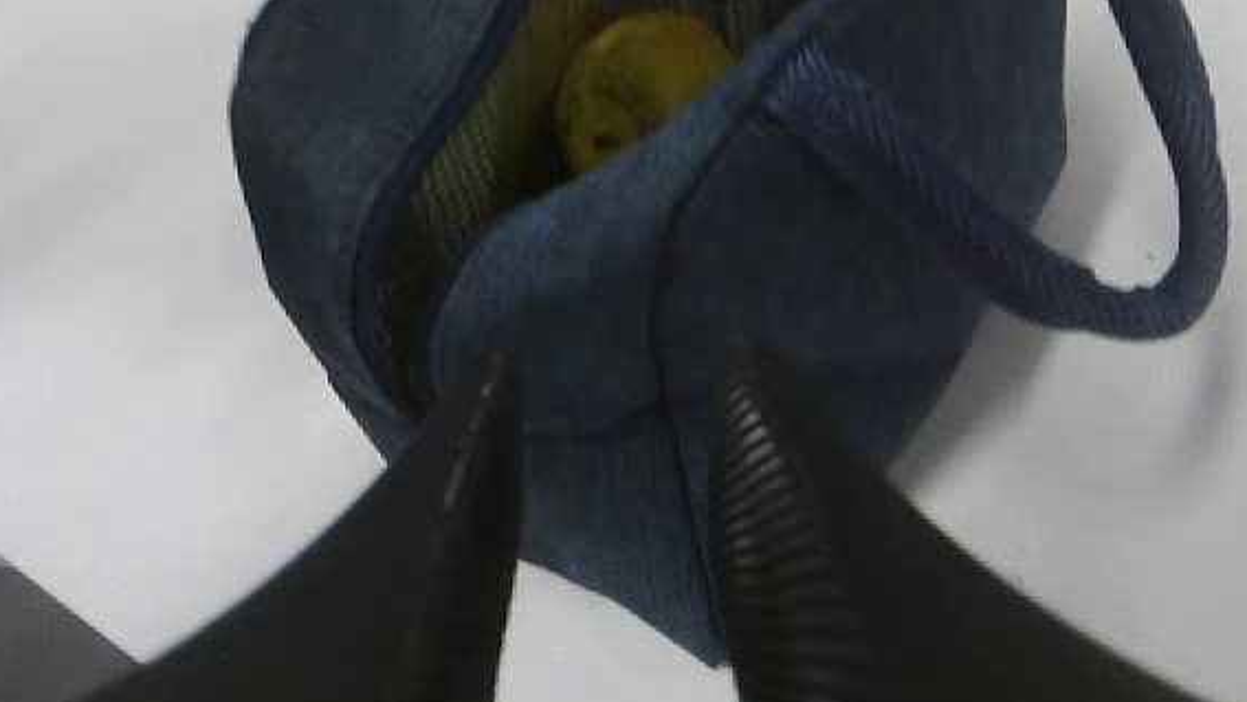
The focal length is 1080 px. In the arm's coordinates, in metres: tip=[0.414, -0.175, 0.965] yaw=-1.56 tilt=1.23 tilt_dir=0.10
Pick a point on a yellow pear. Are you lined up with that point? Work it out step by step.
Yellow pear: at (641, 82)
Spot straight below the gripper: below the picture
Gap right in the picture ≈ -0.012 m
Gap up in the picture ≈ 0.197 m
Picture right, in the arm's axes = (cos(yaw), sin(yaw)) = (cos(-1.56), sin(-1.56)) = (0.011, -1.000)
Picture up, in the arm's axes = (-sin(yaw), cos(yaw)) = (1.000, 0.011)
Move = gap right × picture right + gap up × picture up = -0.012 × (0.011, -1.000) + 0.197 × (1.000, 0.011) = (0.197, 0.014) m
Goal = tip + move = (0.414, -0.175) + (0.197, 0.014) = (0.611, -0.161) m
Length of the move = √(0.197² + 0.014²) = 0.197 m
Lined up (within 0.02 m)? 0.197 ≥ 0.02, so no
